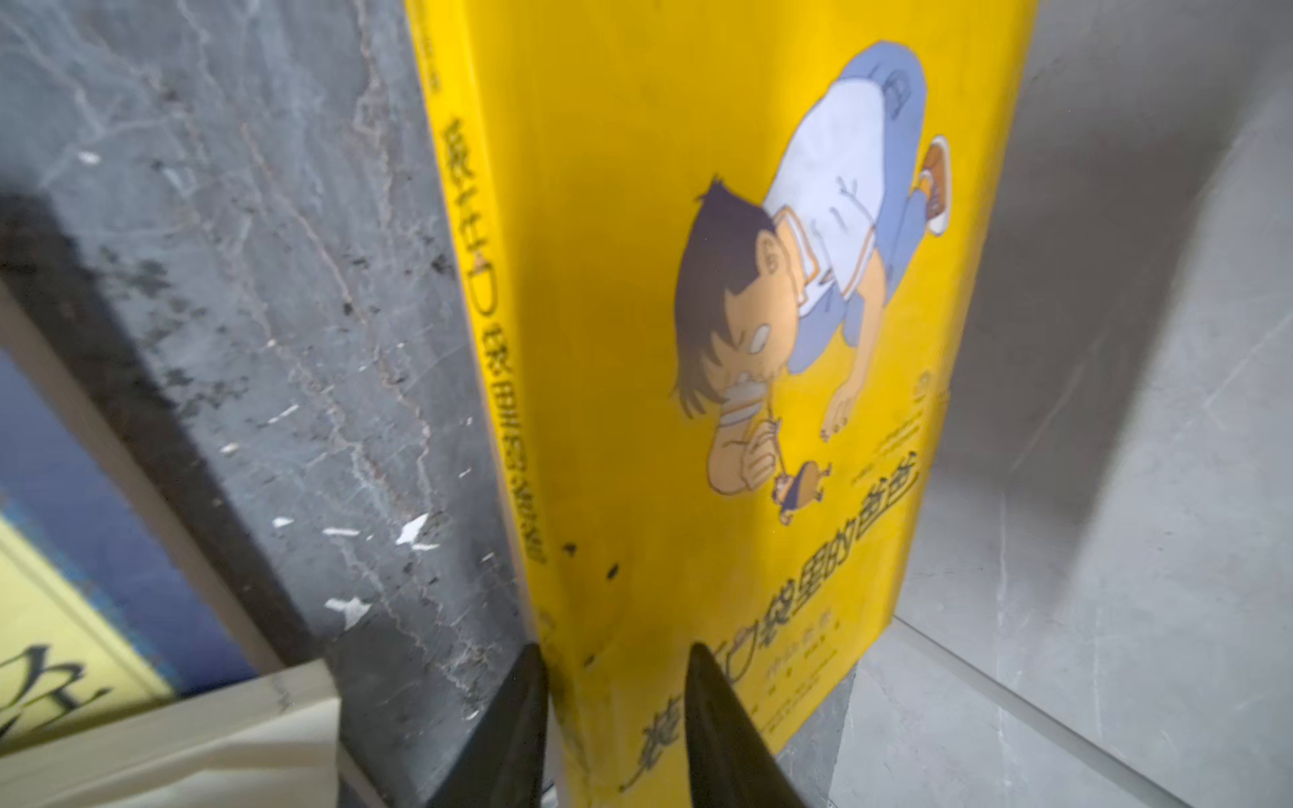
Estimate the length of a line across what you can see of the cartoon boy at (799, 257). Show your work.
True size ≈ 7.8 cm
Edge pixels: (718, 417), (907, 49)
Size in pixels = √((907 - 718)² + (417 - 49)²) = 414 px
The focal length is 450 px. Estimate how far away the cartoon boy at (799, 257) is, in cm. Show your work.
Depth = focal length × true size / size in pixels = 450 × 7.8 / 414 = 8.5 cm
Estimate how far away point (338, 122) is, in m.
0.092
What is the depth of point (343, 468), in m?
0.111
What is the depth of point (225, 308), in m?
0.090
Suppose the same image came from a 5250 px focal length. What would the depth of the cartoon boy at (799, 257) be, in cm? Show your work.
Depth = focal length × true size / size in pixels = 5250 × 7.8 / 414 = 98.9 cm
